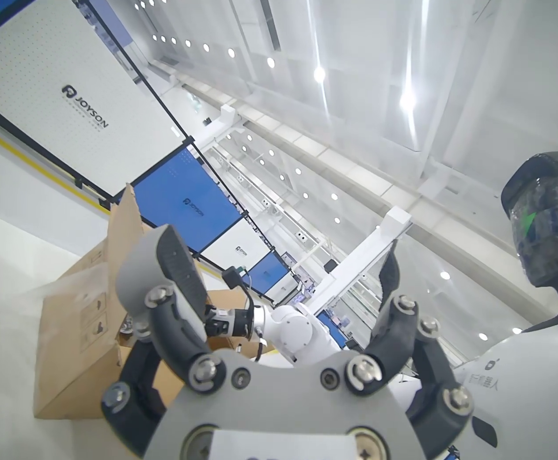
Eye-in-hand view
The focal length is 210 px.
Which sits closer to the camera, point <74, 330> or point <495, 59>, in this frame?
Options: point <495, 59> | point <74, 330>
point <74, 330>
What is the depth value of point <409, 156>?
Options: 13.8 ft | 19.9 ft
19.9 ft
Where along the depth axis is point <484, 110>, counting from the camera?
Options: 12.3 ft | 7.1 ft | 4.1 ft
12.3 ft
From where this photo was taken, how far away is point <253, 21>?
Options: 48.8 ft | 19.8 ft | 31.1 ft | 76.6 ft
19.8 ft
